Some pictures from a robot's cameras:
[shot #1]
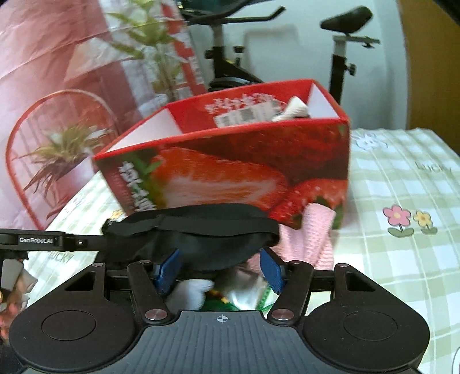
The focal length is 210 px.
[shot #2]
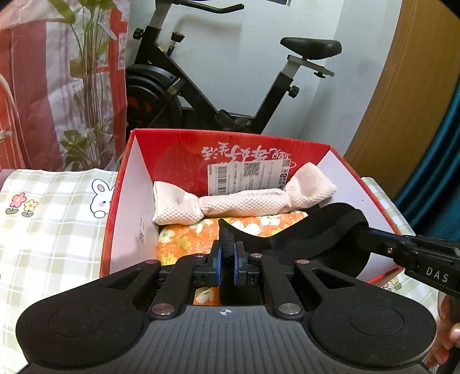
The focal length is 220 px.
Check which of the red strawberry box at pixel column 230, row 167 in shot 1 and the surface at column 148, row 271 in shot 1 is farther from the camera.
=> My answer is the red strawberry box at pixel column 230, row 167 in shot 1.
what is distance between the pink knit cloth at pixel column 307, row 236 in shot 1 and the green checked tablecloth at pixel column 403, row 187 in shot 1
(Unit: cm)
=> roughly 19 cm
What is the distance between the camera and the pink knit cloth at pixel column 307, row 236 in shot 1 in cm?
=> The pink knit cloth at pixel column 307, row 236 in shot 1 sits about 18 cm away.
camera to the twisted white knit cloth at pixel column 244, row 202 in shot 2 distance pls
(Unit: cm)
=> 28 cm from the camera.
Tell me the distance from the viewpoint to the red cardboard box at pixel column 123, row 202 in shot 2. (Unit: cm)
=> 18 cm.
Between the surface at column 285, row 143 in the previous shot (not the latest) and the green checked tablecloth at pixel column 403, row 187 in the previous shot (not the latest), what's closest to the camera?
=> Going with the surface at column 285, row 143 in the previous shot (not the latest).
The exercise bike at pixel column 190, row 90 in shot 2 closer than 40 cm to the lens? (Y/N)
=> N
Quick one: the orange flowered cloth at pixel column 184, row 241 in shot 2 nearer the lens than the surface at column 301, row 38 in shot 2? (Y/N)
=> Y
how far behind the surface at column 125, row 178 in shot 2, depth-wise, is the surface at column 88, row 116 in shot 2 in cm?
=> Approximately 37 cm.
